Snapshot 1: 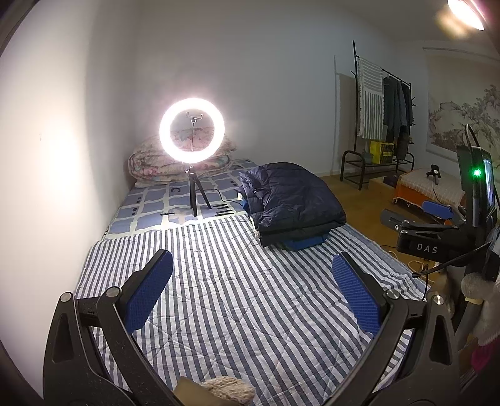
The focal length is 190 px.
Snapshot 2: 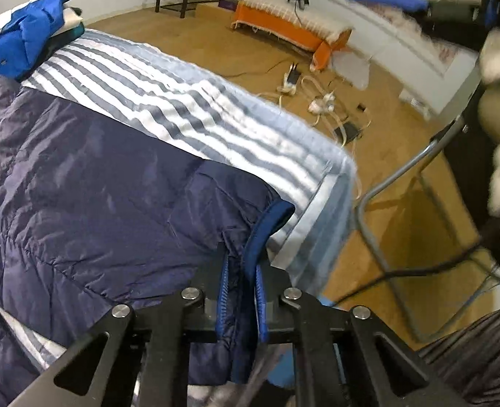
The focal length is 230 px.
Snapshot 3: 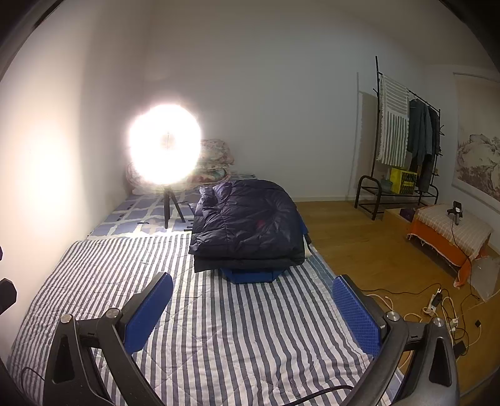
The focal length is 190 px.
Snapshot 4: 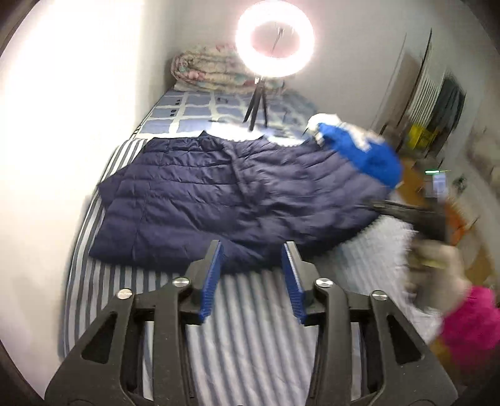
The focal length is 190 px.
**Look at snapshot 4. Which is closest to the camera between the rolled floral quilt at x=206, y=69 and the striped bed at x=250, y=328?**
striped bed

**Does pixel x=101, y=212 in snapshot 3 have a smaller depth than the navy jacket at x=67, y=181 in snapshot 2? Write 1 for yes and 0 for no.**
0

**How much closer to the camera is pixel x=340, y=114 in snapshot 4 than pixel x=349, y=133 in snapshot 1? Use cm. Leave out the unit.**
58

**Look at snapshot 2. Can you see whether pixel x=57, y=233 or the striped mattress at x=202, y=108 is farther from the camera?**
striped mattress at x=202, y=108

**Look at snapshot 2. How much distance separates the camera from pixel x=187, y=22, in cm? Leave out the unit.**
121

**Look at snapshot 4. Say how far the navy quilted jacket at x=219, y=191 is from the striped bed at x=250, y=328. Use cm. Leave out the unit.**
26

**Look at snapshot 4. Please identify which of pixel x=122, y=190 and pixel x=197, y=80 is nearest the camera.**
pixel x=122, y=190

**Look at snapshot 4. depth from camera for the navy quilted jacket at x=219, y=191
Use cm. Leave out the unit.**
38

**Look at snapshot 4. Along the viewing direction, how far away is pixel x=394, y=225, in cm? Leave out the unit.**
46

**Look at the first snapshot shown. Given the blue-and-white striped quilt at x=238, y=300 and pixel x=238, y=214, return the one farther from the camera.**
pixel x=238, y=214

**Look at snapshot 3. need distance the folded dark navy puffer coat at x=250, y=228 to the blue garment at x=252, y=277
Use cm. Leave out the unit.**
12

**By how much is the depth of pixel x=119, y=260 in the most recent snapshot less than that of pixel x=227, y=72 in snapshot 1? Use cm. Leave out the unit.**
126

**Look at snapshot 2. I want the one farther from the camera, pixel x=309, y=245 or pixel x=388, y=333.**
pixel x=309, y=245

